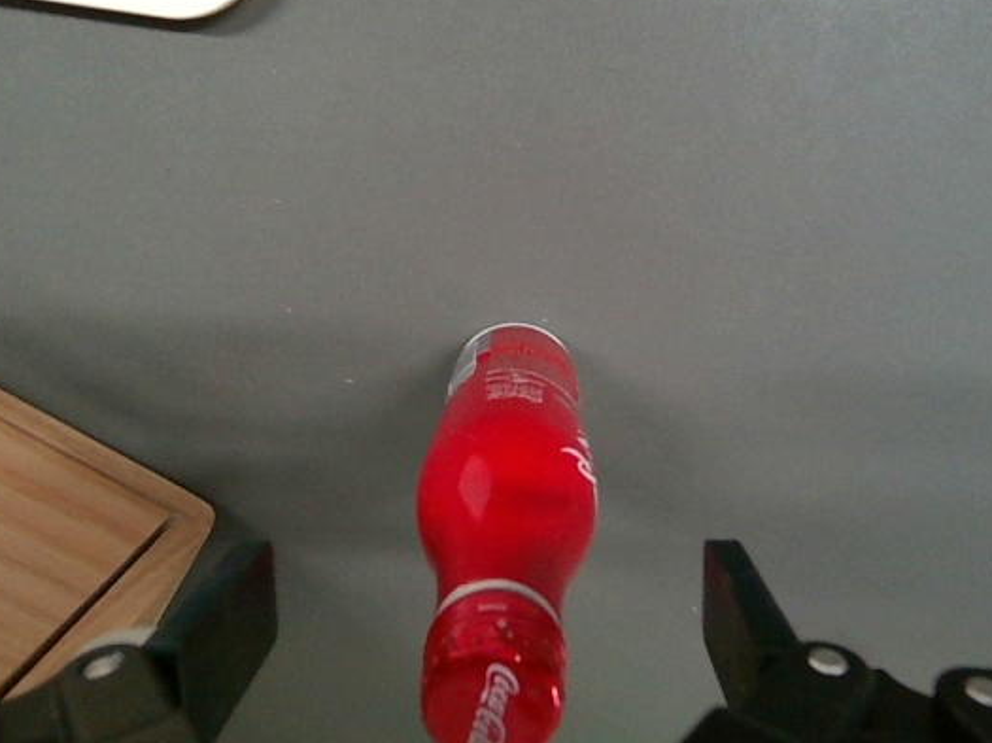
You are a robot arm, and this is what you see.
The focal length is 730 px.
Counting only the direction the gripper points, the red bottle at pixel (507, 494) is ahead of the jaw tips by 27 mm.
